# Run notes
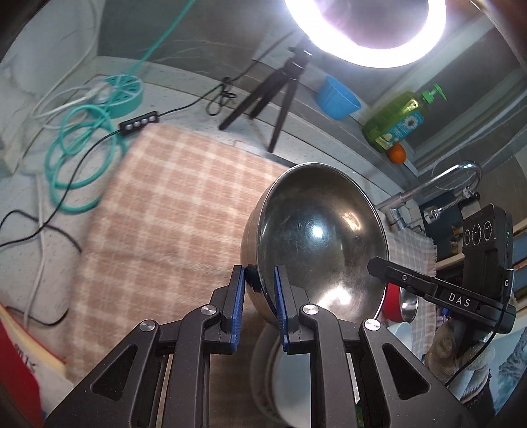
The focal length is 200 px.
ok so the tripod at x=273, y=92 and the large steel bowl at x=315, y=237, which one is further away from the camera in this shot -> tripod
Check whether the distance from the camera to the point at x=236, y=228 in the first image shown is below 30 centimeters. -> Yes
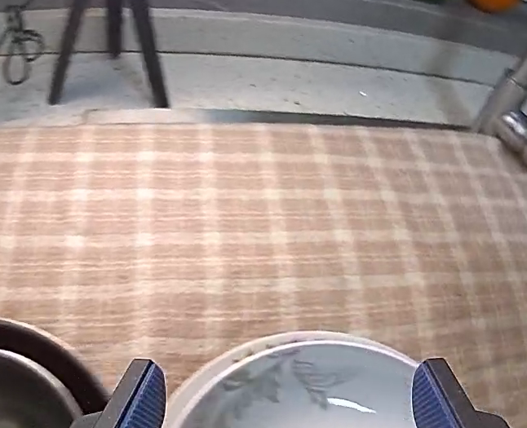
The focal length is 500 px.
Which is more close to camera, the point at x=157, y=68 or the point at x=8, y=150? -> point at x=8, y=150
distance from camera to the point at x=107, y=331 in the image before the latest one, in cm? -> 13.7
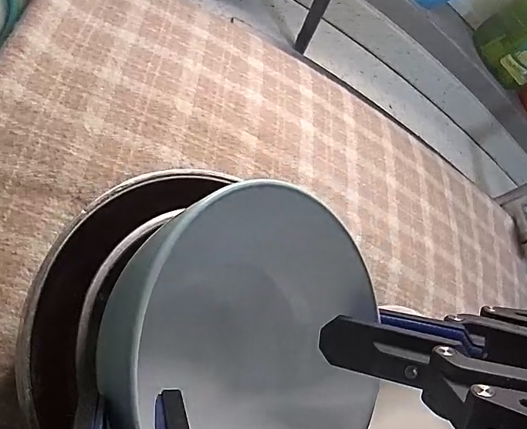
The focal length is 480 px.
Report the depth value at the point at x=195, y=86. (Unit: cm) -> 30.1
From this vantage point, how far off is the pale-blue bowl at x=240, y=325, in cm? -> 17.1
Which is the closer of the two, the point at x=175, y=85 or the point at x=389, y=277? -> point at x=175, y=85
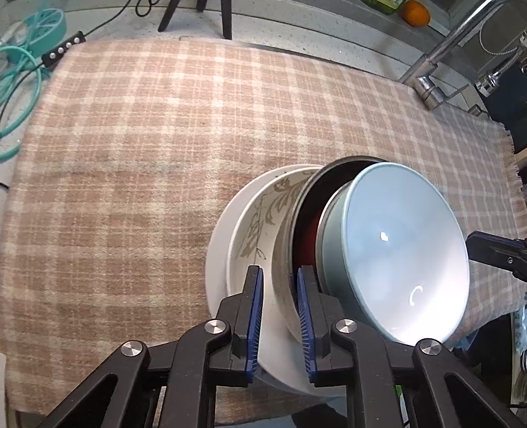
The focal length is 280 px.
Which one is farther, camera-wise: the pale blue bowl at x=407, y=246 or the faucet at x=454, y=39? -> faucet
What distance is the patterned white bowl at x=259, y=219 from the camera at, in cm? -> 20.3
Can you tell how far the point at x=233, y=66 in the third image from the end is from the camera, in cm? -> 52.2
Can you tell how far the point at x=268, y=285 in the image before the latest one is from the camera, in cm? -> 17.6
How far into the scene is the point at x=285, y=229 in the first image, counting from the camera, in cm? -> 15.9
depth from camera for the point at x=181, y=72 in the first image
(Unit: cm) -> 31.0
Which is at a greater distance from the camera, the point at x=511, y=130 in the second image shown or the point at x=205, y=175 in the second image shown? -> point at x=511, y=130 in the second image shown
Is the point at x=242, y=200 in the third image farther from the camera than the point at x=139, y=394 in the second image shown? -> Yes
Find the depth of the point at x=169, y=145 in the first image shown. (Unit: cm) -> 25.2
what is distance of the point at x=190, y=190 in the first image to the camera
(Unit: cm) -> 24.2
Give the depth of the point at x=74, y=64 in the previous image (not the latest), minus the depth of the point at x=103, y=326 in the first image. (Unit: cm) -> 11.6
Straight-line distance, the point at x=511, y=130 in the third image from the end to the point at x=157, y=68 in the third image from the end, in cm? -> 34.8
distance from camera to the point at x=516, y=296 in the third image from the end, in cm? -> 36.3
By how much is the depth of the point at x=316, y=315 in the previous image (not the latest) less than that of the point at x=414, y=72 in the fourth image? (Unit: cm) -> 20.8
